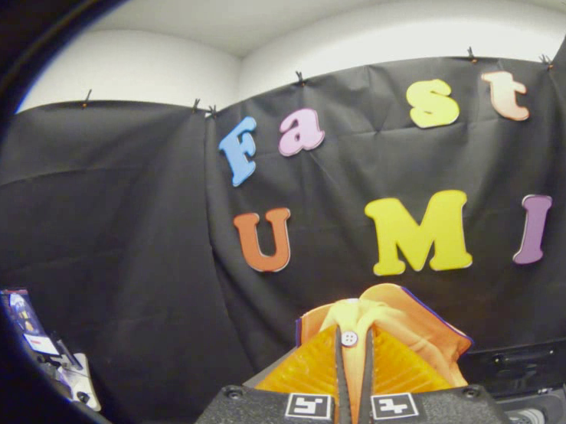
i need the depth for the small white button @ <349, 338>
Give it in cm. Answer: 11.3 cm.
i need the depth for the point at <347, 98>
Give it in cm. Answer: 90.6 cm.
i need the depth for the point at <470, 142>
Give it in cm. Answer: 65.0 cm.
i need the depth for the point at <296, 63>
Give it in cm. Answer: 145.9 cm.
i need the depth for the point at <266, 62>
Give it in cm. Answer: 163.3 cm.
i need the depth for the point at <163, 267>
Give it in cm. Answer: 100.7 cm.
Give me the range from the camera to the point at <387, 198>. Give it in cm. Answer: 80.0 cm.
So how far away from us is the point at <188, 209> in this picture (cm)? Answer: 117.5 cm.
